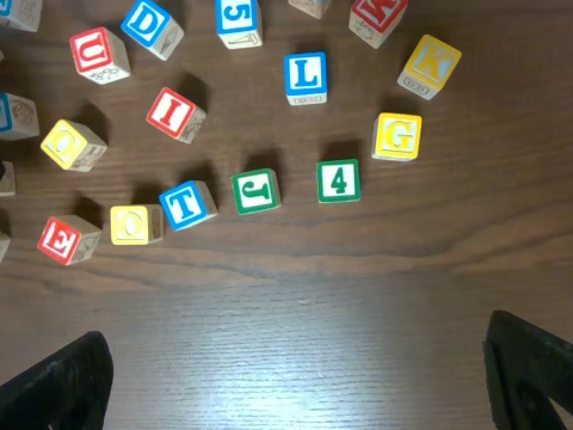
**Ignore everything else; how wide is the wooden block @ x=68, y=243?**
Approximately 4.2 cm.

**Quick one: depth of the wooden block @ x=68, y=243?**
Approximately 30.5 cm.

